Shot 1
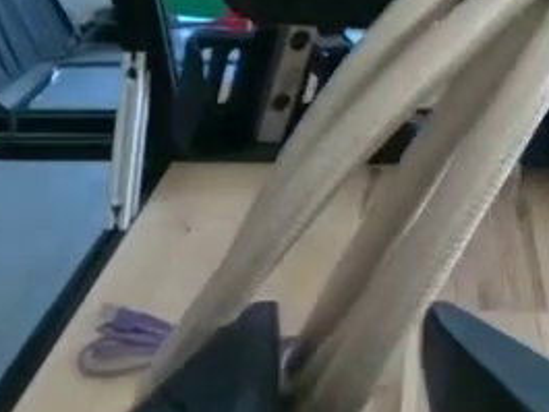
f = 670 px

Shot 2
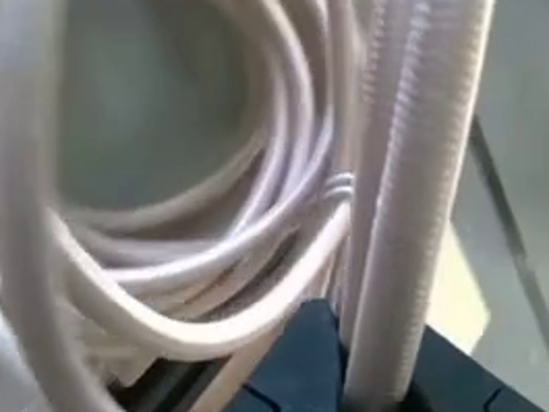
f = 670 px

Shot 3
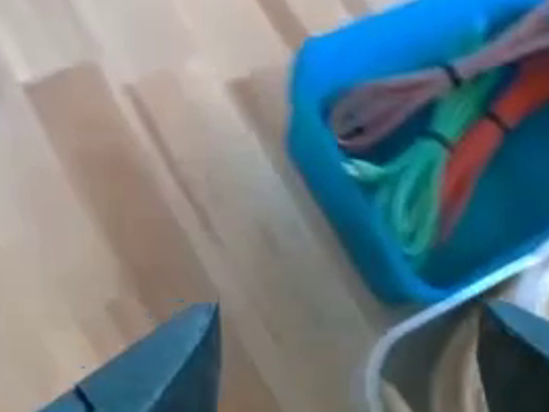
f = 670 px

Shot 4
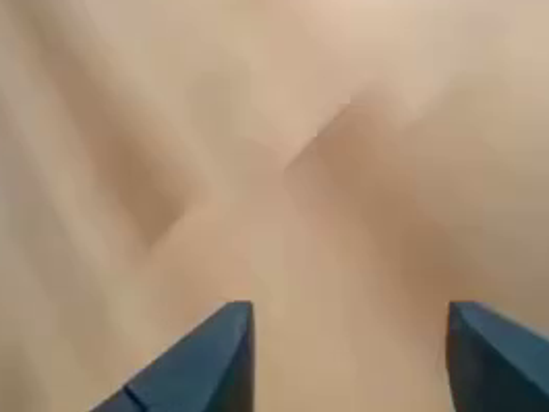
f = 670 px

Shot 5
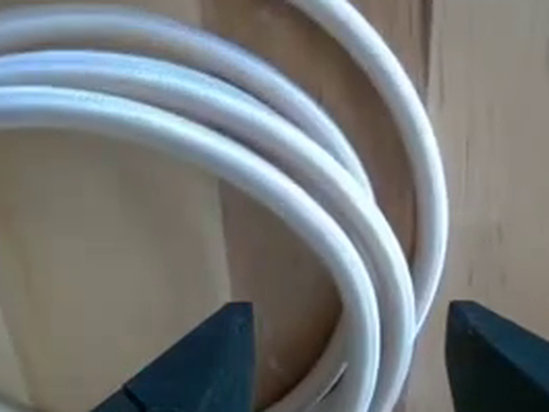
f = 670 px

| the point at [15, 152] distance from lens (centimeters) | 15.2 |
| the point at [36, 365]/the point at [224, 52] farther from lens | point at [36, 365] |
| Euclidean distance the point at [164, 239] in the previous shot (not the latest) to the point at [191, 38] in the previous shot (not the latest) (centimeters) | 8.2 |
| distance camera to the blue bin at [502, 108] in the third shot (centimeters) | 35.1 |
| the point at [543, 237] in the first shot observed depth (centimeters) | 48.8 |
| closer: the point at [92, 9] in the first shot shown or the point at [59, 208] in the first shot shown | point at [59, 208] in the first shot shown |
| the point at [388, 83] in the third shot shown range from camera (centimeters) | 33.8 |
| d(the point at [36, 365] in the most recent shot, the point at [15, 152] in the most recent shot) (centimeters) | 6.6 |
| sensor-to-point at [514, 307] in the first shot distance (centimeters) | 43.0 |
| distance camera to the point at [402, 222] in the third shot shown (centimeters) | 30.9 |
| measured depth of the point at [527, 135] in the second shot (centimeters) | 240.0 |
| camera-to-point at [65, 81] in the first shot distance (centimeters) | 351.2 |
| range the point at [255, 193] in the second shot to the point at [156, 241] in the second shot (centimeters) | 3.3 |
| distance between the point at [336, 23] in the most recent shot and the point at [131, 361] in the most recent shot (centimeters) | 10.5 |
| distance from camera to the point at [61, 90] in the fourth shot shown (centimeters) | 31.5 |
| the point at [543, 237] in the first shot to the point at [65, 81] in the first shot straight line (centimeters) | 334.9 |
